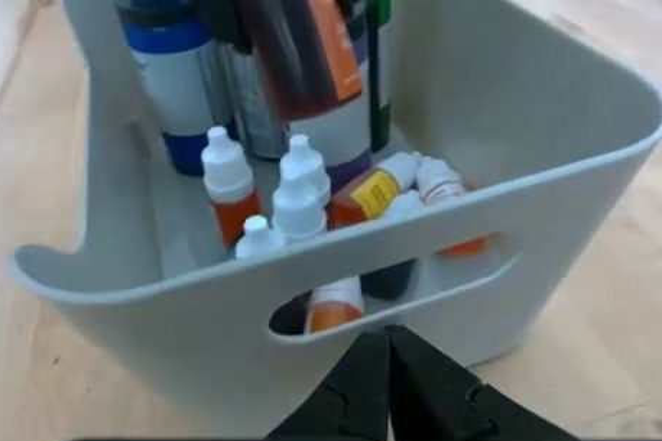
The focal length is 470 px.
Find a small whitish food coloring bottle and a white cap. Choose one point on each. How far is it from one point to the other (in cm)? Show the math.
Small whitish food coloring bottle: at (227, 174), depth ≈ 16.6 cm
White cap: at (301, 164), depth ≈ 15.0 cm
Offset across the image ≈ 2.8 cm
Depth offset = 16.6 - 15.0 = 1.6 cm
Straight-line distance = sqrt(offset across the image^2 + depth offset^2) = sqrt(2.8^2 + 1.6^2) = 3.2 cm
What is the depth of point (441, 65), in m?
0.185
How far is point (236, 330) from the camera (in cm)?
9.3
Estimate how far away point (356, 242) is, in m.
0.083
